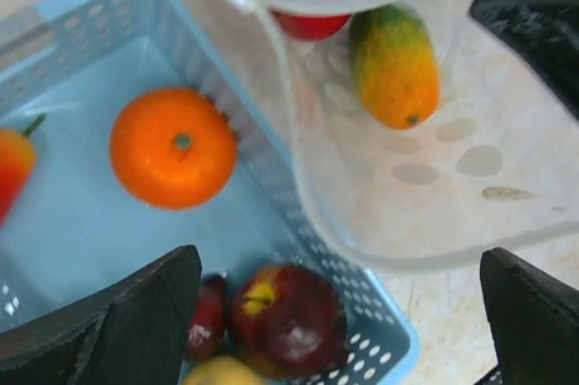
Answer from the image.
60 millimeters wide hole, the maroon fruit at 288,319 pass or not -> nope
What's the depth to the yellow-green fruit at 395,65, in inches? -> 13.1 inches from the camera.
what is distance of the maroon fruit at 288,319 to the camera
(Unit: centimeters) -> The camera is 30.3 centimeters from the maroon fruit at 288,319.
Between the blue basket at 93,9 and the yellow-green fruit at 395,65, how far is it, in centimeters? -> Around 18.6 centimeters, point to point.
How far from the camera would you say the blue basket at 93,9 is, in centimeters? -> I'd estimate 26.7 centimeters.
